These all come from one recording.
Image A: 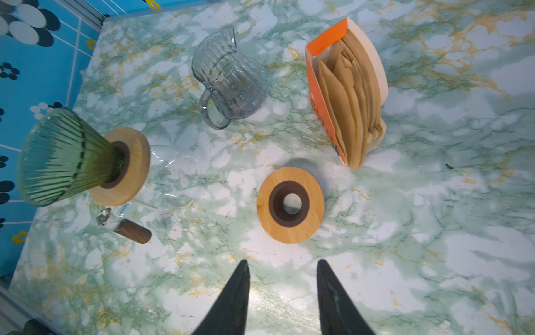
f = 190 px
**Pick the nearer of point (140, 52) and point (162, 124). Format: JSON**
{"result": "point (162, 124)"}

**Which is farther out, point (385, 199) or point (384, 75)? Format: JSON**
{"result": "point (385, 199)"}

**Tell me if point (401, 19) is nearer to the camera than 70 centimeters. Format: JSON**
{"result": true}

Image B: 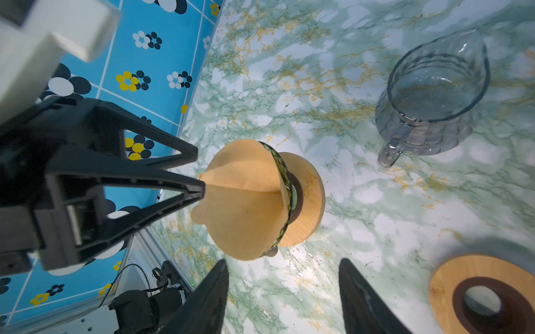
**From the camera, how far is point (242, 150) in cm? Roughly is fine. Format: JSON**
{"result_cm": 17}

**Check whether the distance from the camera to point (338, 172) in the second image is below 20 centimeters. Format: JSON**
{"result": false}

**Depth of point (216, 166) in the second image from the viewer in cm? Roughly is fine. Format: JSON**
{"result_cm": 18}

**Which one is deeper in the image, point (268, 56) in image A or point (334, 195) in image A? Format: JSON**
{"result": "point (268, 56) in image A"}

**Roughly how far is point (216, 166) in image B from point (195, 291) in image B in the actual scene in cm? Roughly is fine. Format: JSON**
{"result_cm": 12}

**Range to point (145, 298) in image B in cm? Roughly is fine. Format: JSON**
{"result_cm": 38}

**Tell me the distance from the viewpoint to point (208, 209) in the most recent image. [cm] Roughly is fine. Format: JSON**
{"result_cm": 18}

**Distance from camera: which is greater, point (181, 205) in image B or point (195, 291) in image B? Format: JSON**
{"result": "point (181, 205) in image B"}

